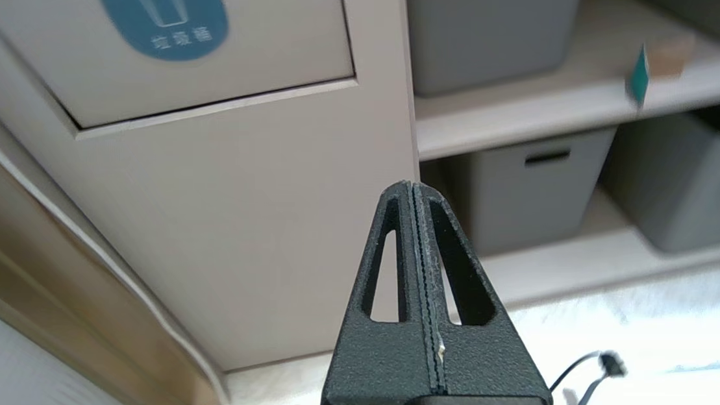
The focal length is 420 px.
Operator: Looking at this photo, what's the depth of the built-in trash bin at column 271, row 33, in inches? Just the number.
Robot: 16.1
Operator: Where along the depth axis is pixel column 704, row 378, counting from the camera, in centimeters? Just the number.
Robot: 45.9
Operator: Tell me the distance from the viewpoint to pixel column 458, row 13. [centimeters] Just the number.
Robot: 51.9
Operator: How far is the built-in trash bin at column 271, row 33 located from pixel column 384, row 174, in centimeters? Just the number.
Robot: 20.9
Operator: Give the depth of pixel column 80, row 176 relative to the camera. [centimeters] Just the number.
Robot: 48.1
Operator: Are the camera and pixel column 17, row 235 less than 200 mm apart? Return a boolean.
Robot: False
